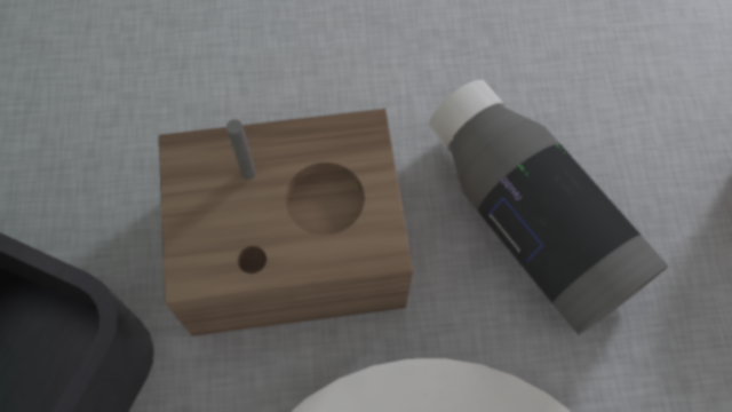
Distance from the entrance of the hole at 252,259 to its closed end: 0.4 in
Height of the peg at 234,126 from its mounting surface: 1.4 in
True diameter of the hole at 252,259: 0.4 in
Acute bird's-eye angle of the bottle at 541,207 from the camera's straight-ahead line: 35 degrees
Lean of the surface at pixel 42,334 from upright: 90 degrees
